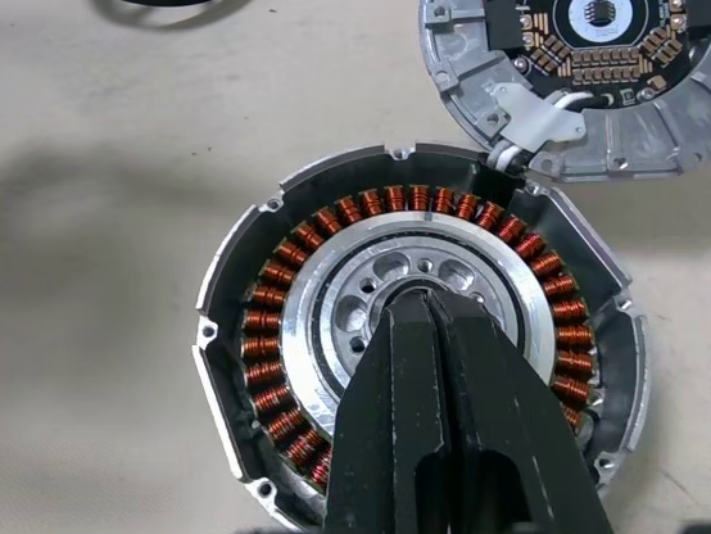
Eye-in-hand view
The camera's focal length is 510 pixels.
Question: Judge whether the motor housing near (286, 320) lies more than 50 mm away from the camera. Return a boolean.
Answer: True

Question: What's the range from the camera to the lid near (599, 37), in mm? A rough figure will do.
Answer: 126

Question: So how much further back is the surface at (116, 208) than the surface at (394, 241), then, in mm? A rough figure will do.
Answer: 36

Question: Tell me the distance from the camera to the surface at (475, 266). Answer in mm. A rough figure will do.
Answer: 115

